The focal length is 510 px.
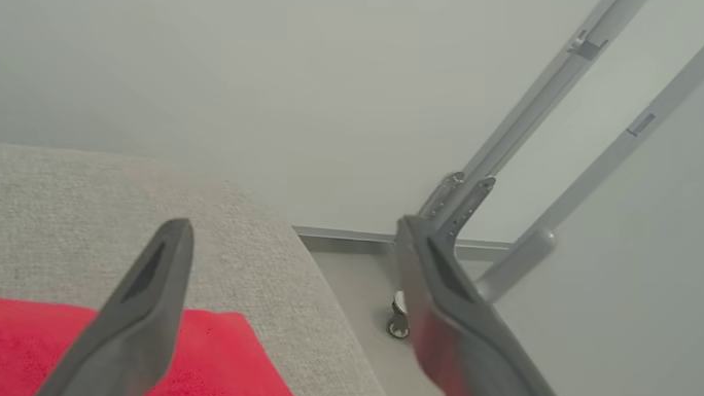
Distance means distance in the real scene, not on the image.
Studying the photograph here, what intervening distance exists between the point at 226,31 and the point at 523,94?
0.405m

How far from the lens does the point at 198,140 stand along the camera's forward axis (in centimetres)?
57.2

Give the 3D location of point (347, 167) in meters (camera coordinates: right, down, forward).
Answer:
(-0.008, -0.041, 0.683)

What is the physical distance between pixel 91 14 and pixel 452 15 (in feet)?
1.243

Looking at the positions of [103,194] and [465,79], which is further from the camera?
[465,79]

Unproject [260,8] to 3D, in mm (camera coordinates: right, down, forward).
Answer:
(-91, -188, 494)

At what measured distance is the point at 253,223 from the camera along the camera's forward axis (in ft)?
0.993

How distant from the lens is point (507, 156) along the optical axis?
760 mm

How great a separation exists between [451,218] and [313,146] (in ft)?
0.907

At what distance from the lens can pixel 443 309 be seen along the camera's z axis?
0.274 feet

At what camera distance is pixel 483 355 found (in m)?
0.077

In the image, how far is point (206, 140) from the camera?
1.891ft

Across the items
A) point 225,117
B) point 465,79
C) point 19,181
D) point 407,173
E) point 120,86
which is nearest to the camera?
point 19,181

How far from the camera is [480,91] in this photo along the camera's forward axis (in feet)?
2.202

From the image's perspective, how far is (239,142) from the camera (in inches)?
23.44

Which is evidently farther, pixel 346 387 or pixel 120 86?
pixel 120 86

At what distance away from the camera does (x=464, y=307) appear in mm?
84

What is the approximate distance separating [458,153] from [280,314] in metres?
0.538

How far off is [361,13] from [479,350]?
1.670 feet

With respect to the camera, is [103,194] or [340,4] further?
[340,4]

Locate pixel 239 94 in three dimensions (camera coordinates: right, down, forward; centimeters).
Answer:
(-12.5, -11.5, 55.1)

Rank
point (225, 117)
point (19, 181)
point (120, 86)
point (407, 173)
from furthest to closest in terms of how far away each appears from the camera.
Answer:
point (407, 173) → point (225, 117) → point (120, 86) → point (19, 181)

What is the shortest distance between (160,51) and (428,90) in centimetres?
32.5
